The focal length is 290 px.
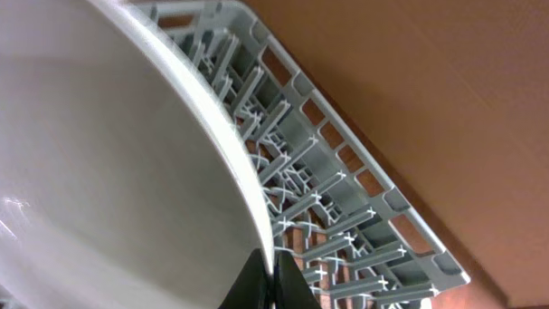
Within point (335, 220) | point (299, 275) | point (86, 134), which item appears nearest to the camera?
point (299, 275)

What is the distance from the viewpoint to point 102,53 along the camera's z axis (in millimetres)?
104

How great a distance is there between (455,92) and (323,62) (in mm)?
220

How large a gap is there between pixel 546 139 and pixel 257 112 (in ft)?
1.316

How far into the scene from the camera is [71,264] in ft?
0.471

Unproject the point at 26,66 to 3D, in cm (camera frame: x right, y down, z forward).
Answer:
(-9.7, -3.5, 11.3)

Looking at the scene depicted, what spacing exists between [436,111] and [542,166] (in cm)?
15.9

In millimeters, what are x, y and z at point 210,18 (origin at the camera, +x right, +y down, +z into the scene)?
(-82, -174, 374)

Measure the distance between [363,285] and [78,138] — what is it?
1.083ft

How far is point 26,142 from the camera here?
12.9cm

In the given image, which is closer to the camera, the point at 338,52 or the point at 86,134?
the point at 86,134

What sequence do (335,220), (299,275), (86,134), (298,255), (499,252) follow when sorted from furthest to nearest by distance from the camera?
(499,252)
(335,220)
(298,255)
(86,134)
(299,275)

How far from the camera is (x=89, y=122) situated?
12.3 cm

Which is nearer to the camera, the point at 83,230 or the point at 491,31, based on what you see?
the point at 83,230

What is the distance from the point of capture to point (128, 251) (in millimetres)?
144

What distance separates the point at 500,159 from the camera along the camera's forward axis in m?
0.449

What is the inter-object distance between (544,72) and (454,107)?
106 mm

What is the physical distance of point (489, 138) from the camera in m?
0.446

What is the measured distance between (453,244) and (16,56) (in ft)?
2.086

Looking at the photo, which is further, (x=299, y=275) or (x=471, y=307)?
(x=471, y=307)

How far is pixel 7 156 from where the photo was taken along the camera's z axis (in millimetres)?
130

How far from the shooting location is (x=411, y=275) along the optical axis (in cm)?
38.1

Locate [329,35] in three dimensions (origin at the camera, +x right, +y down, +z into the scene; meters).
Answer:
(0.096, -0.207, 0.515)
